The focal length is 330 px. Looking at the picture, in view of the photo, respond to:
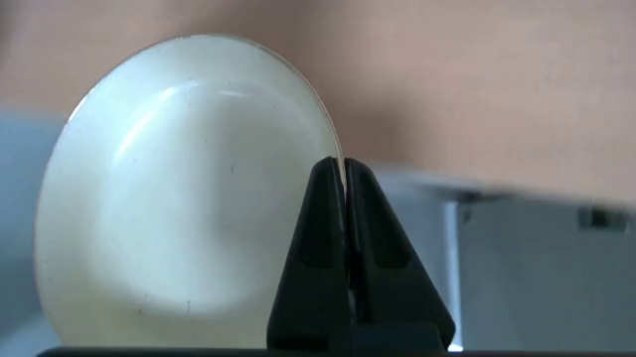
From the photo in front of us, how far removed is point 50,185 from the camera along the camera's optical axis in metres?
0.157

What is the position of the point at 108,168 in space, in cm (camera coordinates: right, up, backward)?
(-11.0, 0.6, -17.3)

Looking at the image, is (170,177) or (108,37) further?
(108,37)

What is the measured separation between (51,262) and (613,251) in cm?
37.5

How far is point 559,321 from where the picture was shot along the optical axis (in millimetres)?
327

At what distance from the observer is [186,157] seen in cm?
17.0

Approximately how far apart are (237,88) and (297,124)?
0.037m

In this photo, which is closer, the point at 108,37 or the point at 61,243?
the point at 61,243

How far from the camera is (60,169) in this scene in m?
0.160

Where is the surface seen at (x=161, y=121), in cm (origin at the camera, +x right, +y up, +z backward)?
(-8.2, 3.0, -17.2)

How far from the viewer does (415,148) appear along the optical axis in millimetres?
190

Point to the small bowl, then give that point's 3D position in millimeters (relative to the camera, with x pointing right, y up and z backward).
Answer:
[189, 188], at (-66, -5, -169)

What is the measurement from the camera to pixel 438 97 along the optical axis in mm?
193

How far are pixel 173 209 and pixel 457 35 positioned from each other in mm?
194

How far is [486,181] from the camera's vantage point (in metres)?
0.183

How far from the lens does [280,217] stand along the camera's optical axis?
6.15 inches

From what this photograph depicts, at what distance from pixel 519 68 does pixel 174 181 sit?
0.673 ft
